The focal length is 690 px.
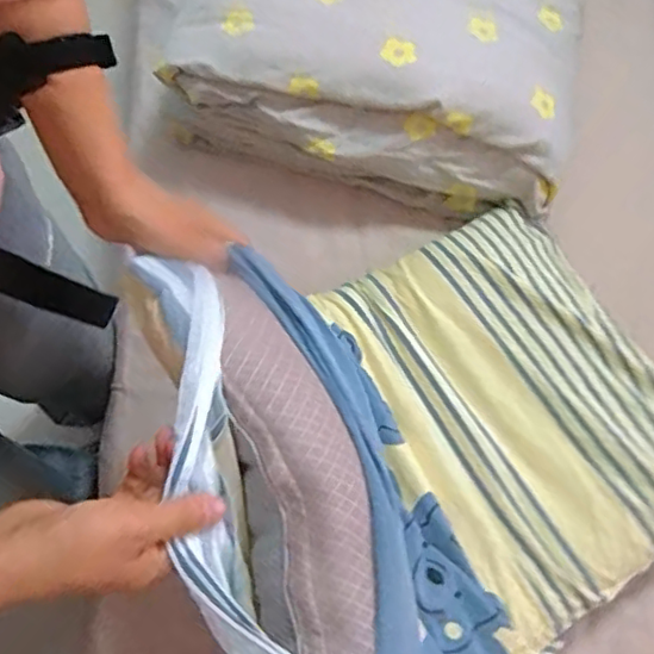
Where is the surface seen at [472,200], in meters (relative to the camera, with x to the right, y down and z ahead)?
(0.189, -0.165, 0.886)

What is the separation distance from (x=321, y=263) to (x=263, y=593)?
514 mm

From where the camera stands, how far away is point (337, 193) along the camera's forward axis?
92.9cm

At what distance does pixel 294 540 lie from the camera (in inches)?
17.40

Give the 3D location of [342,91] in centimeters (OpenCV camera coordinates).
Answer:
(1.8, -27.3, 77.6)

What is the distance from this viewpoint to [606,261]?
97.6cm

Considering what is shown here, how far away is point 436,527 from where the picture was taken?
663 mm

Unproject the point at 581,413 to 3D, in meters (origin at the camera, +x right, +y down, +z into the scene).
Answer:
(0.274, 0.091, 0.753)

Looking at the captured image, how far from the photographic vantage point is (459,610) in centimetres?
62.1

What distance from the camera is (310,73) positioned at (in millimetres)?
775

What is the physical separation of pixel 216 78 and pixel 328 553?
22.45 inches

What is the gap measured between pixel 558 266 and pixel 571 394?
0.167m

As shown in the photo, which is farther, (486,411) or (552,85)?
(552,85)

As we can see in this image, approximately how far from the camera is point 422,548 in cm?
63.6

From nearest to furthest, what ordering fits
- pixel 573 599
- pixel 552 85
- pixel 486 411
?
pixel 573 599, pixel 486 411, pixel 552 85

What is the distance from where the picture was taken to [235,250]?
1.767 feet

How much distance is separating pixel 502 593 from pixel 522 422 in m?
0.173

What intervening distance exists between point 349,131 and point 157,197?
1.268 feet

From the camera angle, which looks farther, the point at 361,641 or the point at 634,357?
the point at 634,357

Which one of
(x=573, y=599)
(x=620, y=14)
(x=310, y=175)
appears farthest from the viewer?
(x=620, y=14)

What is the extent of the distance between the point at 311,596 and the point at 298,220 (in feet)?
1.899

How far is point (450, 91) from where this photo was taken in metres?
0.782

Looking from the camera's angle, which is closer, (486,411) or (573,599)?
(573,599)
